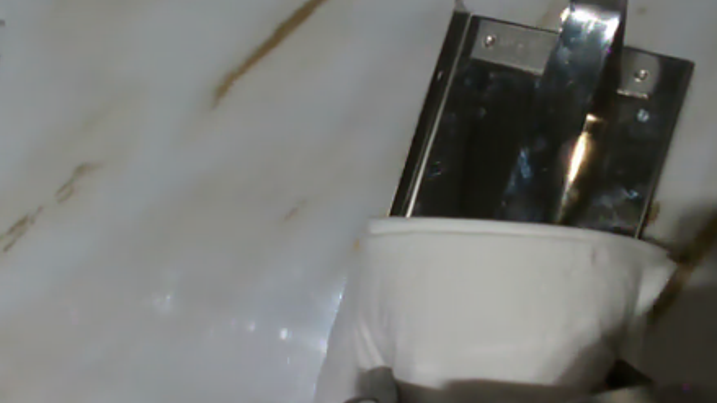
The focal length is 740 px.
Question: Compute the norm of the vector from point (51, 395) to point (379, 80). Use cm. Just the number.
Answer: 21.2

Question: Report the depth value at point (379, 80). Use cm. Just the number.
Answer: 33.8

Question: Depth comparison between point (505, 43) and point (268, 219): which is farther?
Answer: point (268, 219)

